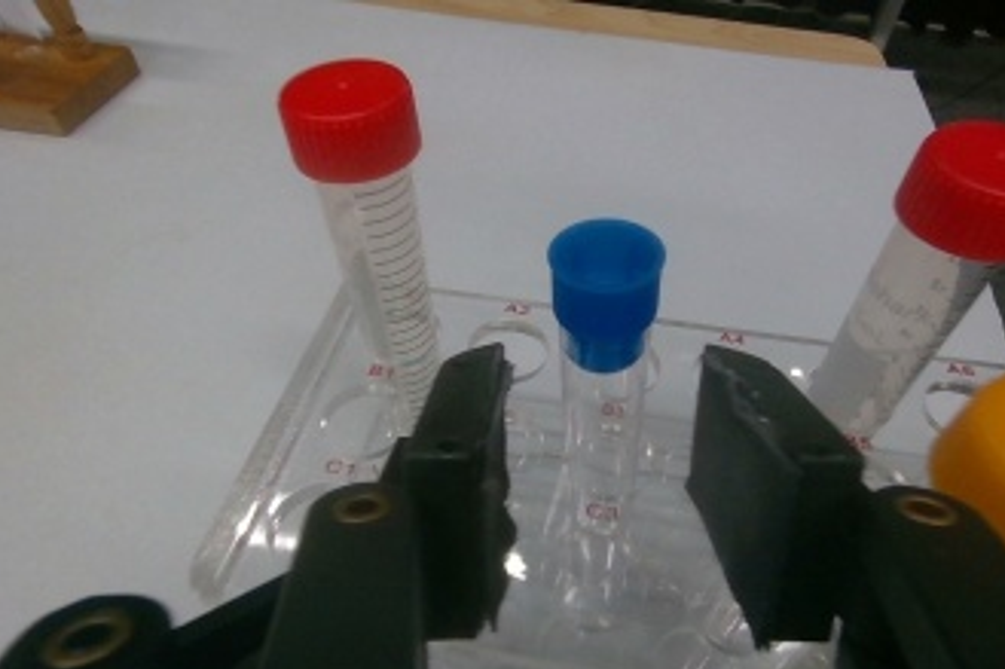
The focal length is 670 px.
Input: Estimate the red cap seen at <346, 105>'s real width, not how big it looks in the image. No need to be exact.
Output: 19 mm.
Input: What is the depth value of the red cap seen at <346, 105>? No need to be exact.
Output: 99 mm.
